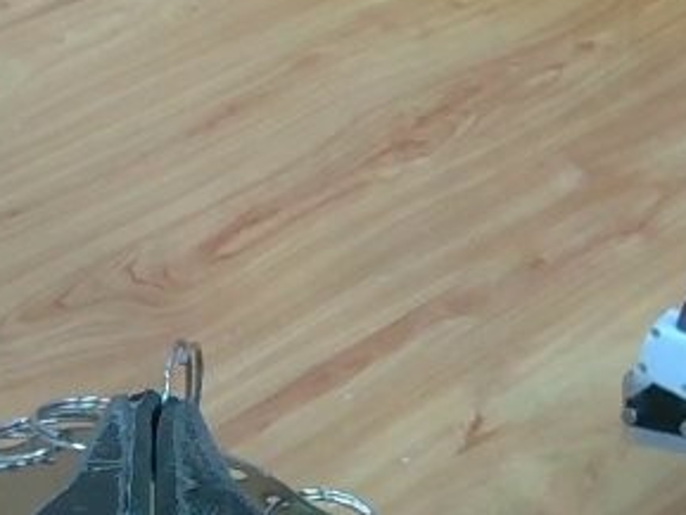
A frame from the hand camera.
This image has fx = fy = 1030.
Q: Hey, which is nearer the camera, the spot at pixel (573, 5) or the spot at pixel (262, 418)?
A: For the spot at pixel (573, 5) versus the spot at pixel (262, 418), closer to the camera is the spot at pixel (262, 418).
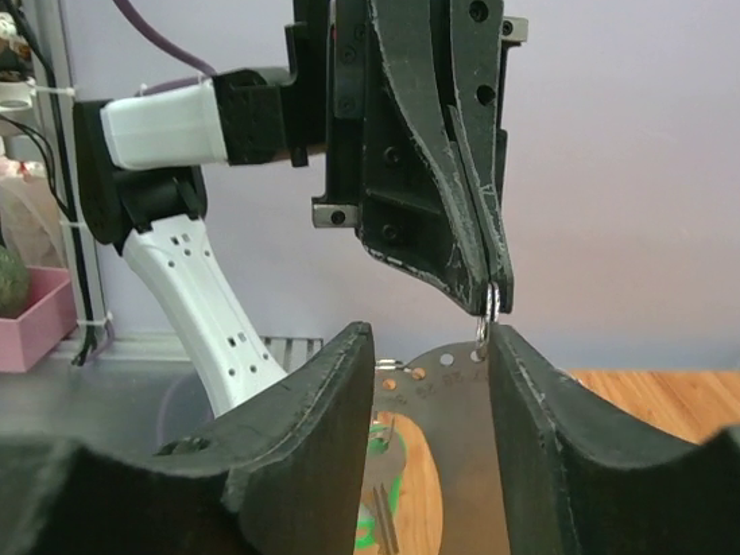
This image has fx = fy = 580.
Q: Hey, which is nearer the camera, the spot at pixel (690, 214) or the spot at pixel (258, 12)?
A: For the spot at pixel (690, 214) versus the spot at pixel (258, 12), closer to the camera is the spot at pixel (258, 12).
